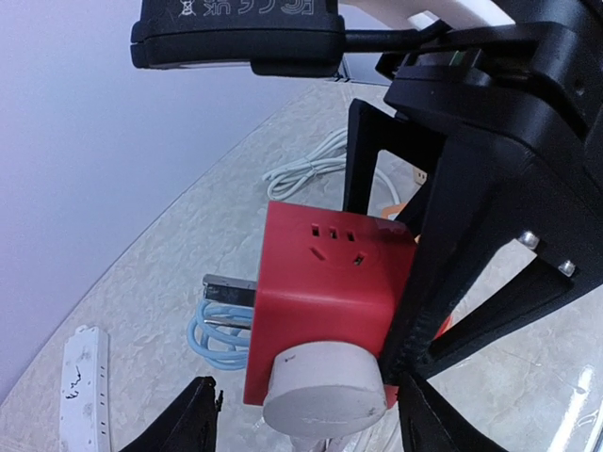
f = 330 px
**Question:** In this image, which is closer: point [480, 74] or point [191, 229]?
(A) point [480, 74] (B) point [191, 229]
**Answer:** (A) point [480, 74]

**Question:** So how far away from us is point [504, 47] in this picture?
(A) 6 inches (B) 10 inches (C) 2 inches (D) 4 inches
**Answer:** (C) 2 inches

**Question:** Along the viewing direction, how far away is point [343, 73]?
(A) 31 inches (B) 7 inches (C) 3 inches (D) 15 inches
**Answer:** (A) 31 inches

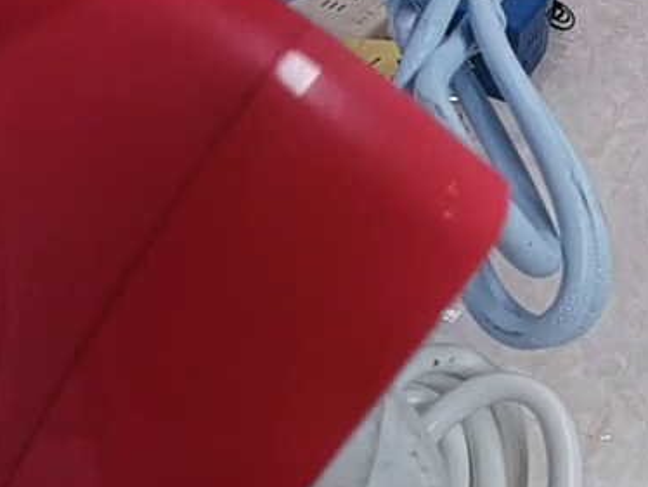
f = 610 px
**Question:** In this image, which is closer: point [647, 416] or point [434, 61]?
(A) point [434, 61] (B) point [647, 416]
**Answer:** (A) point [434, 61]

**Question:** So how far away from us is point [614, 451] in this picture?
(A) 4 inches (B) 9 inches
**Answer:** (B) 9 inches

**Question:** Along the viewing direction, how far away is point [607, 77]?
(A) 14 inches (B) 25 inches
**Answer:** (A) 14 inches

